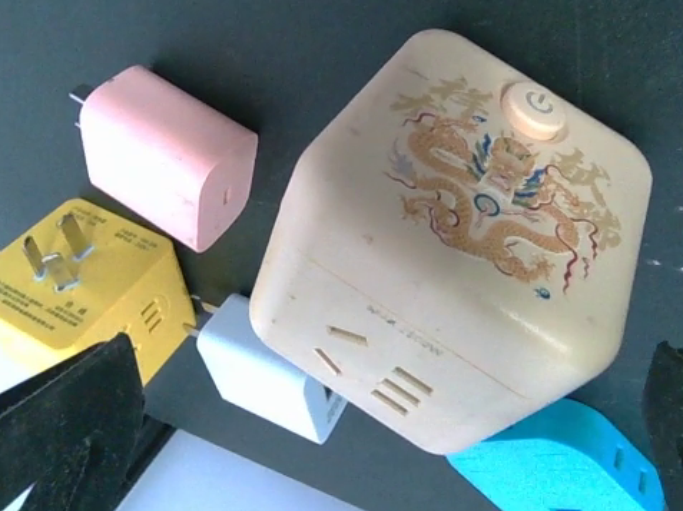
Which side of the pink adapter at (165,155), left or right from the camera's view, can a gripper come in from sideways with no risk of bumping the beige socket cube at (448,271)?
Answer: left
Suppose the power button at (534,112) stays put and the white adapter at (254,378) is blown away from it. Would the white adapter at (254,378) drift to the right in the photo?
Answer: no
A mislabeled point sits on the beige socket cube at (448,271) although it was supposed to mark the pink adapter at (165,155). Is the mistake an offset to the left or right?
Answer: right
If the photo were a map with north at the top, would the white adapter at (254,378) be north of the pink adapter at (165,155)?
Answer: no
